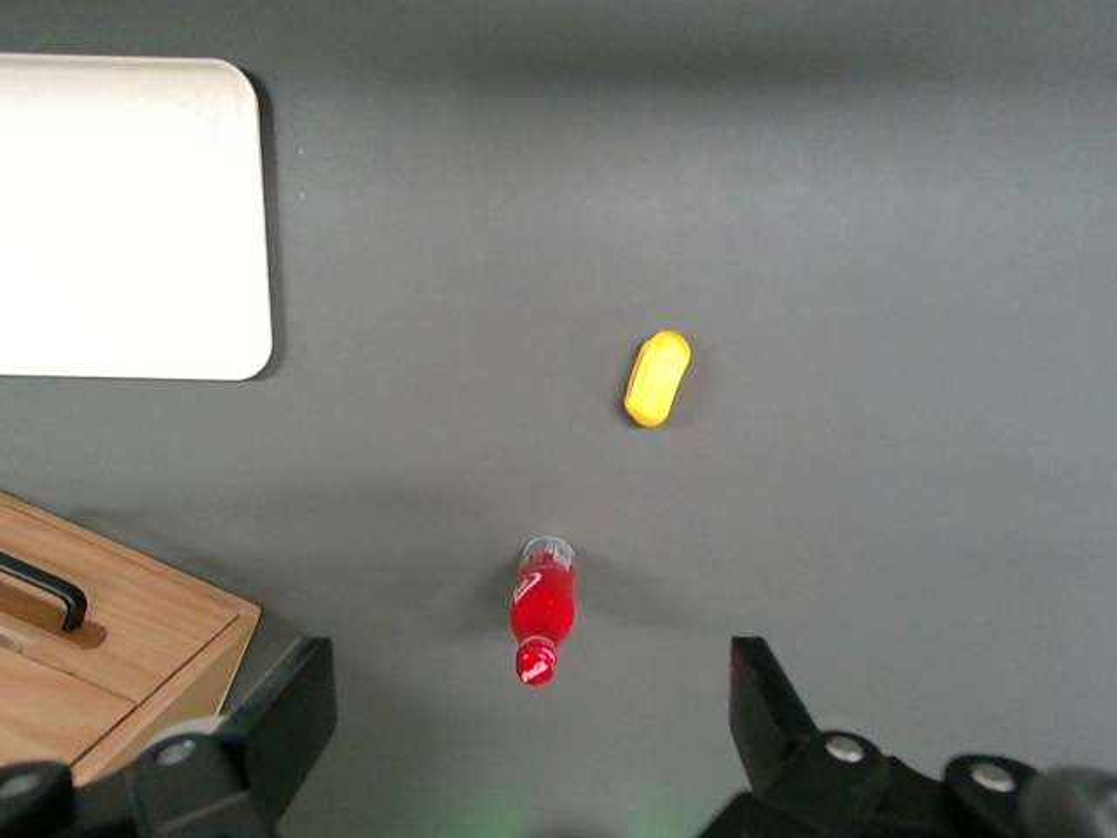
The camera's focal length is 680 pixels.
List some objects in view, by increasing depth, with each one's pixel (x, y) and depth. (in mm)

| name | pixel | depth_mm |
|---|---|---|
| red bottle | [541, 608] | 512 |
| wooden drawer box | [156, 646] | 544 |
| yellow block | [662, 360] | 564 |
| white tray | [133, 222] | 580 |

